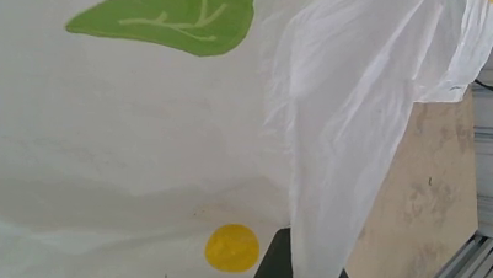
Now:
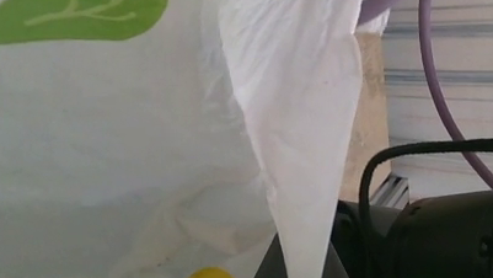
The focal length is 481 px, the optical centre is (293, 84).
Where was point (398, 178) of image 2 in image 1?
[485, 238]
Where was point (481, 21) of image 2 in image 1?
out of view
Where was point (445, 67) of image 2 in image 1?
out of view
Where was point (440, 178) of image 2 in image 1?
out of view
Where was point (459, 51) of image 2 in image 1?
out of view
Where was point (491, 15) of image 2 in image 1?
out of view
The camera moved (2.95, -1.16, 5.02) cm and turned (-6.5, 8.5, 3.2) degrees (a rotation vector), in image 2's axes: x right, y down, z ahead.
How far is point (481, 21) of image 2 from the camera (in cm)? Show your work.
In image 1: out of view, so can't triangulate
Depth by eye ≈ 66.9 cm
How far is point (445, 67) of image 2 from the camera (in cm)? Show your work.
In image 1: out of view, so can't triangulate
Depth by eye ≈ 71.3 cm
